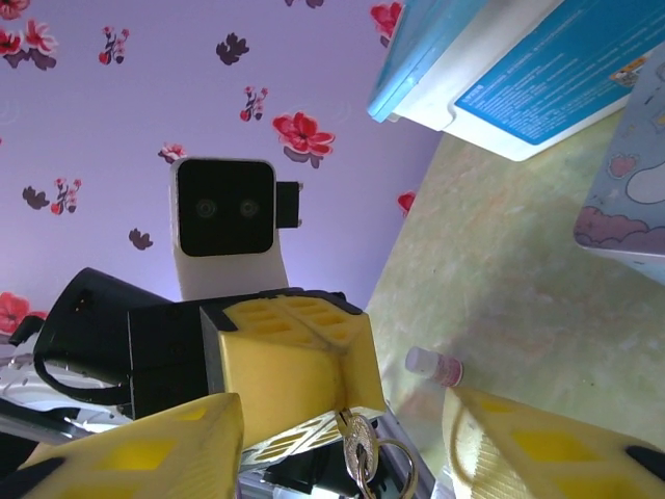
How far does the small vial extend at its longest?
Around 56 millimetres, longest side.
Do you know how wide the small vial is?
About 27 millimetres.
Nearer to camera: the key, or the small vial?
The key, by the look of it.
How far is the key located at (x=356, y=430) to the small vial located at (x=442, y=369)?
Just about 325 millimetres.
